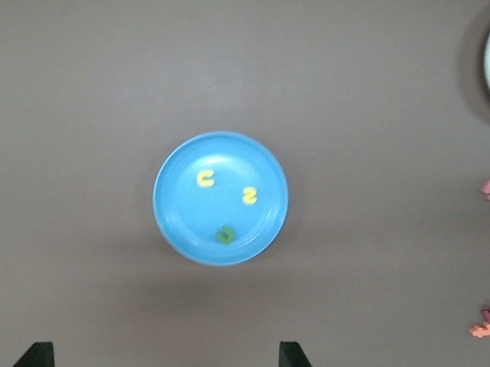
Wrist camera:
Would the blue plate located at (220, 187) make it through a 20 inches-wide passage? yes
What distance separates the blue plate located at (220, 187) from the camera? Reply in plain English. From the viewpoint of this photo, the blue plate located at (220, 187) is 57.9 centimeters away.
